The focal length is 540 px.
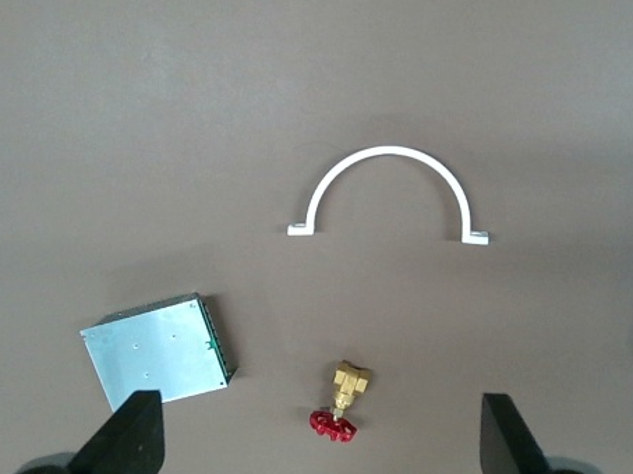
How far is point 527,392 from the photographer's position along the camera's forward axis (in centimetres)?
57.1

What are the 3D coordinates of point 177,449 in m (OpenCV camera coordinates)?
(-0.156, 0.241, 0.632)

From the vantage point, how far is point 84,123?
22.10 inches

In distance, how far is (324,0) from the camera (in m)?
0.510

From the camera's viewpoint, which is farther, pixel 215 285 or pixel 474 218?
pixel 215 285

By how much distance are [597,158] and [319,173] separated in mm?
276

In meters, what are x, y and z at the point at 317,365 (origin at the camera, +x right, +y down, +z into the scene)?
(0.002, 0.139, 0.591)

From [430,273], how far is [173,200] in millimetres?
276

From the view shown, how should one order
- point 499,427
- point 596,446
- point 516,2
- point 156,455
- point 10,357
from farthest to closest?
point 10,357
point 596,446
point 516,2
point 156,455
point 499,427

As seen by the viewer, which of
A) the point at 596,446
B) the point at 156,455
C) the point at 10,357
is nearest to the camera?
the point at 156,455

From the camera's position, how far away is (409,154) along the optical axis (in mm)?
509

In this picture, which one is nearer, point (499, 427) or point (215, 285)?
point (499, 427)

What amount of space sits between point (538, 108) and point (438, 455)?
388mm

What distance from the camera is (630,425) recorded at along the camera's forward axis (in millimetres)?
566

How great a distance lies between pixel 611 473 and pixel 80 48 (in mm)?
720

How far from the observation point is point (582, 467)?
1.913 feet

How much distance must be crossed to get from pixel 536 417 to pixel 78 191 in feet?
1.782

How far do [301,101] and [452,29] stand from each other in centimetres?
16.1

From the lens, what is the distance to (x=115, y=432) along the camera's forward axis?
0.430 ft

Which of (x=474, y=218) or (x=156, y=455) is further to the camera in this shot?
(x=474, y=218)

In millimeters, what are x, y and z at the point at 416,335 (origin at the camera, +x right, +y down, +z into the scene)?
(106, 104, 571)

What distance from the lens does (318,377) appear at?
594 mm

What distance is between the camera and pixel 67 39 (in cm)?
54.5
